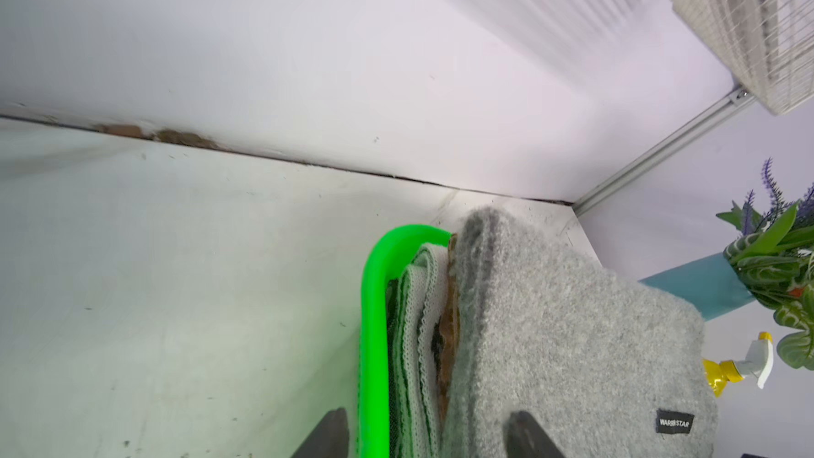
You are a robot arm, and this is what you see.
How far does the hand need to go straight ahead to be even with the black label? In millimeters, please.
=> 120
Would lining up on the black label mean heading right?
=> Yes
